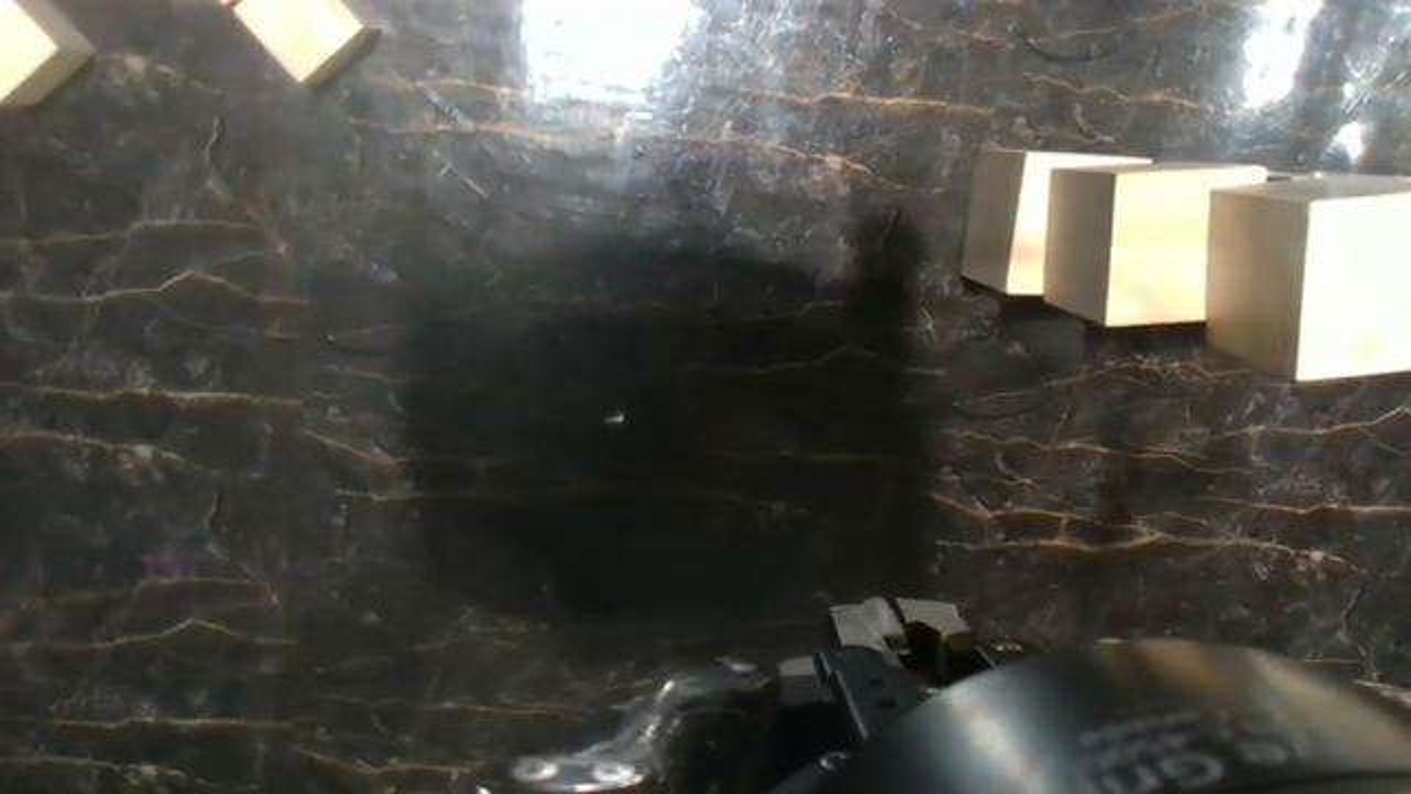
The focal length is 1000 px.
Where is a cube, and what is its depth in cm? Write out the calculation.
Position in the image: (1129, 210)
Edge pixels: (1156, 164), (1156, 323)
Span in pixels = 323 - 164 = 159 px
True span ~ 5.0 cm
Depth = focal length * true span / span in pixels = 1000 * 5.0 / 159 = 31.4 cm
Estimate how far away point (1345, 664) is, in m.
0.489
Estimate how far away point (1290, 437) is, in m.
0.450
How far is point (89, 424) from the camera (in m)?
0.392
